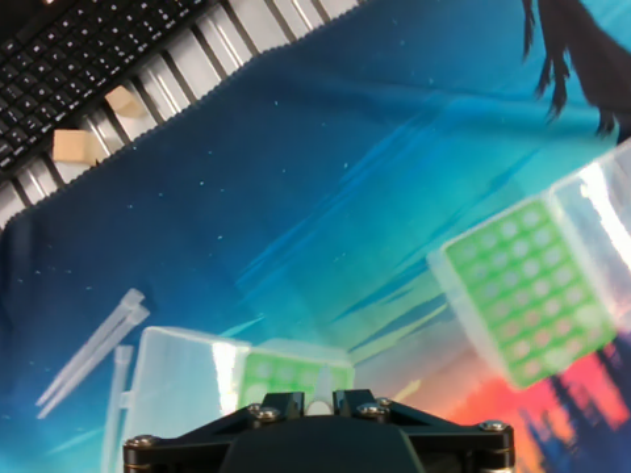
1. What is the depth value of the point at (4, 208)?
about 62.0 cm
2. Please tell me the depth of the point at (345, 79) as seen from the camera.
about 60.7 cm
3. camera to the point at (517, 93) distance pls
about 59.8 cm
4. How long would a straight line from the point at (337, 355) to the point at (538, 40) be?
about 37.6 cm
